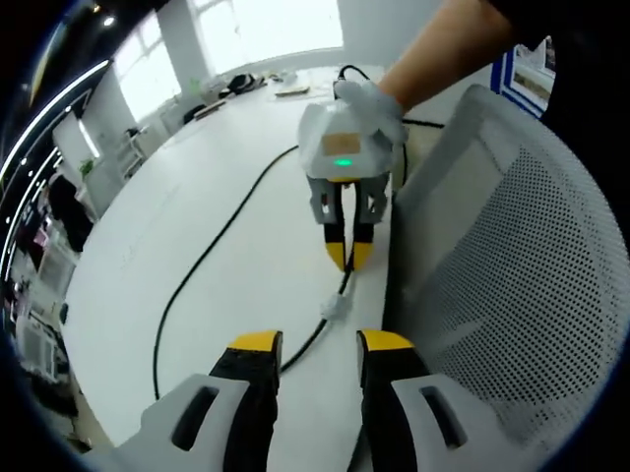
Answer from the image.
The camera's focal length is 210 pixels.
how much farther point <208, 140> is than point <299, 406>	19.2 inches.
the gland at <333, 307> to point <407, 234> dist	5.8 inches.
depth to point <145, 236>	15.7 inches.
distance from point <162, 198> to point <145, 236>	5.6 inches.
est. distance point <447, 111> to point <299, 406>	102.7 inches.
